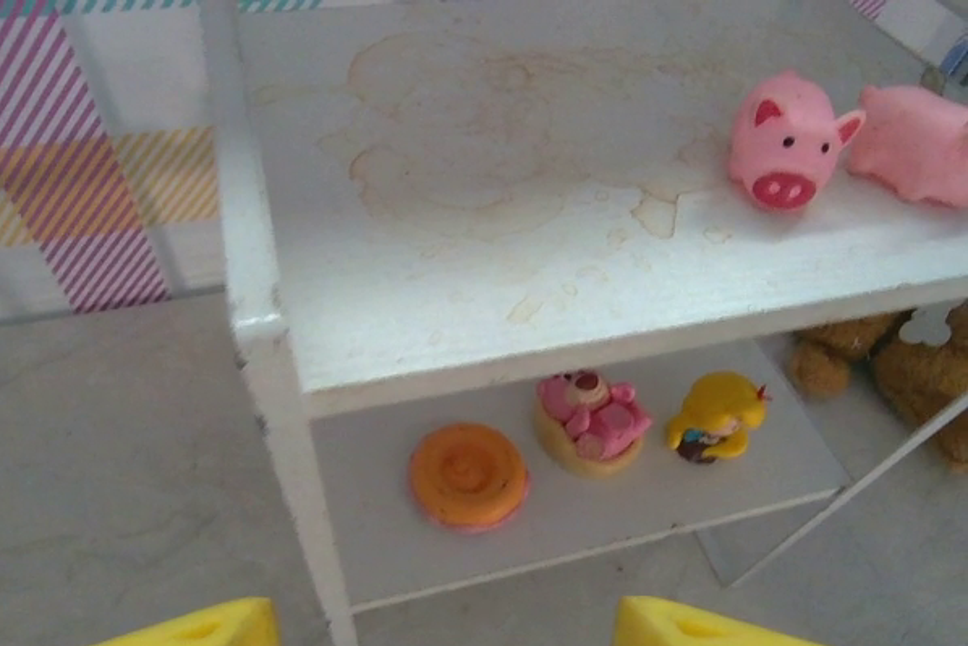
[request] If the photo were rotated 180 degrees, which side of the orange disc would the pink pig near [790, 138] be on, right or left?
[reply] Left.
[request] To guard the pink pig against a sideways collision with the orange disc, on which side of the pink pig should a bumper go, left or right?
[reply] Left.
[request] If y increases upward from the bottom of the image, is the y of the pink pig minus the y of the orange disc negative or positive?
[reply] Positive.
